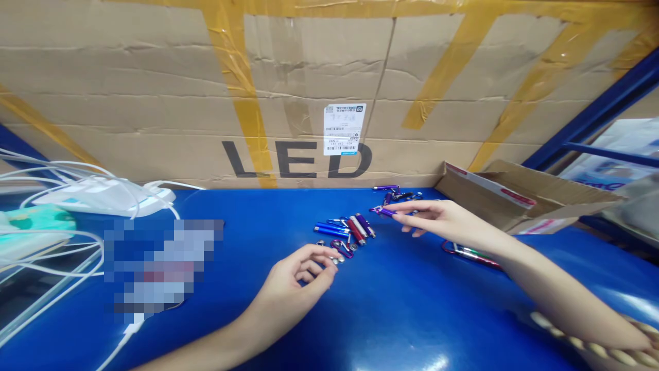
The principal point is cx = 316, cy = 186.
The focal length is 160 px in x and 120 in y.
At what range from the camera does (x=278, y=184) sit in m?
0.436

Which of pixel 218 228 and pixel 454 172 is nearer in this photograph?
pixel 218 228

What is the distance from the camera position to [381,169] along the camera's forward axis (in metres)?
0.410

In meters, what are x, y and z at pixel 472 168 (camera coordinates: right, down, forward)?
(0.400, -0.060, 0.417)

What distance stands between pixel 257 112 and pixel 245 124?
0.123 feet

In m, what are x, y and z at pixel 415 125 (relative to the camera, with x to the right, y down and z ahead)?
(0.199, -0.160, 0.325)

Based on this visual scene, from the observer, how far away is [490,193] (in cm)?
30.3

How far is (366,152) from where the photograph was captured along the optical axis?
1.211ft

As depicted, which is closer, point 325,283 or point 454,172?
point 325,283

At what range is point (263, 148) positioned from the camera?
0.357m

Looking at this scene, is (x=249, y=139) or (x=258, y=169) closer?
(x=249, y=139)

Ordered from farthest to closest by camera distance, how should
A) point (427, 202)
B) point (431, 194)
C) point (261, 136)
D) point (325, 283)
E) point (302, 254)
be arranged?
1. point (431, 194)
2. point (261, 136)
3. point (427, 202)
4. point (302, 254)
5. point (325, 283)

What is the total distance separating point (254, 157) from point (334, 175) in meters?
0.201

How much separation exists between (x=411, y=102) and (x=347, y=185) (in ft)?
0.855

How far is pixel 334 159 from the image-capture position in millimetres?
382

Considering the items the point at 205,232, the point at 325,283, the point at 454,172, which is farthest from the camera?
the point at 454,172

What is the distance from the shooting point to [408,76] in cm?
25.7

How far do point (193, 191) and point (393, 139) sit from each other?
528 mm

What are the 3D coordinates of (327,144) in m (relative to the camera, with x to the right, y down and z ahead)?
(0.024, -0.120, 0.351)

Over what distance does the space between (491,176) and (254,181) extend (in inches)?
23.80

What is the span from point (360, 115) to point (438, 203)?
0.782 ft

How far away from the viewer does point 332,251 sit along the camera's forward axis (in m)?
0.202

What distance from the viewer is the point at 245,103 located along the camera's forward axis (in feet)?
0.938
